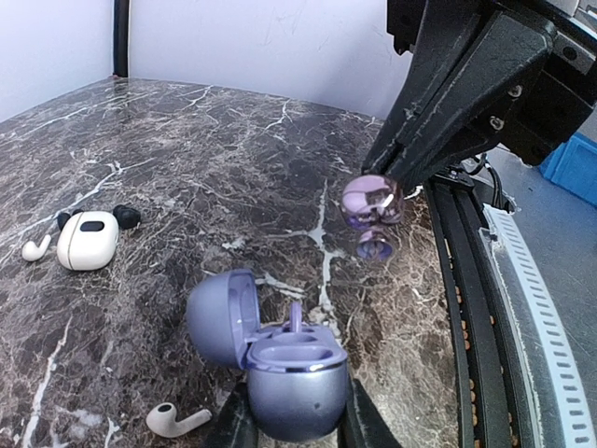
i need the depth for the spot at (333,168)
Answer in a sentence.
In camera coordinates, the spot at (333,168) has a depth of 37.1 cm.
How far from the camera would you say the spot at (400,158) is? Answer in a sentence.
The spot at (400,158) has a depth from the camera of 9.0 cm.
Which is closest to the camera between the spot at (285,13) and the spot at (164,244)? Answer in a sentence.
Depth-wise, of the spot at (285,13) and the spot at (164,244), the nearer is the spot at (164,244).
